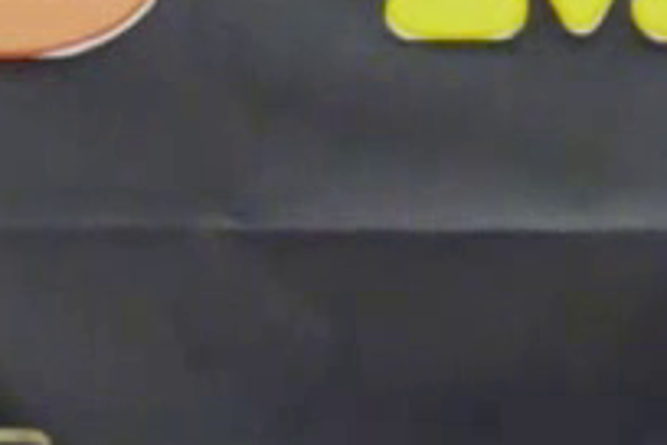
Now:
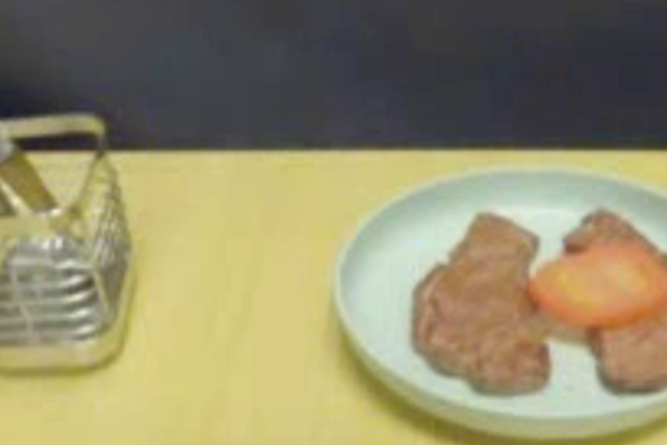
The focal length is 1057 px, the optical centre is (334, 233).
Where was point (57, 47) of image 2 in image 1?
[19, 374]
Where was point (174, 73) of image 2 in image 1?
[114, 404]
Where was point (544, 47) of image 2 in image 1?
[421, 390]
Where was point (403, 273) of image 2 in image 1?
out of view
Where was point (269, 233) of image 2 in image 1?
out of view
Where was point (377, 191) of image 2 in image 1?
out of view
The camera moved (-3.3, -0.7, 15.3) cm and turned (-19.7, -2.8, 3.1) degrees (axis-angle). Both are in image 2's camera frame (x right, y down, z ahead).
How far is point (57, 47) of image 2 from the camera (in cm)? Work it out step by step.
In image 1: (19, 374)
Lens distortion: too large to triangulate
Estimated depth ≈ 76.0 cm
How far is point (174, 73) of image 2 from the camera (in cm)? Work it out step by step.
In image 1: (114, 404)
Lens distortion: too large to triangulate
Estimated depth ≈ 77.6 cm
